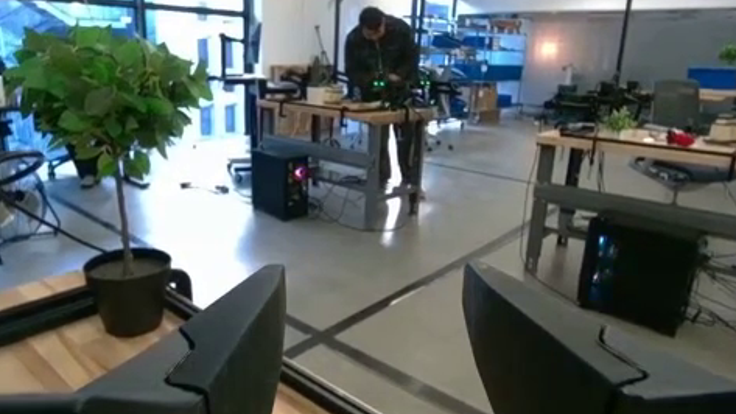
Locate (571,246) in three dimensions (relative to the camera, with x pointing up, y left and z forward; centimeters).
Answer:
(-26.8, -137.8, 353.8)

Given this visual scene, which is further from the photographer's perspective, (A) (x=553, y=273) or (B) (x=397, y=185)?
(B) (x=397, y=185)

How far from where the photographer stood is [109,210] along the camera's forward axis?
3.685 metres

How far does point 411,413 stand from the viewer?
6.239ft

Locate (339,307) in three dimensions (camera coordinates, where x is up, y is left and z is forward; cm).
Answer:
(-51.2, 14.7, 260.2)

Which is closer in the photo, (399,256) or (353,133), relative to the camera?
(399,256)

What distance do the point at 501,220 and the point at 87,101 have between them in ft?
12.519

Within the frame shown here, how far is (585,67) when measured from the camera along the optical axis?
16.960ft

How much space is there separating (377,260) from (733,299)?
197.8 cm

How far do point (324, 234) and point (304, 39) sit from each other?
264.4 centimetres

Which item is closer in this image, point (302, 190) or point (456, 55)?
point (302, 190)

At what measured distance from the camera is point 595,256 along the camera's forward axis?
2773mm

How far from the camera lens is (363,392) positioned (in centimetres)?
200.1

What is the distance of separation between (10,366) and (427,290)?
2417mm

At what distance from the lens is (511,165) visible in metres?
5.324

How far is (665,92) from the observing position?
10.336 feet

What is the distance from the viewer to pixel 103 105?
0.534 m
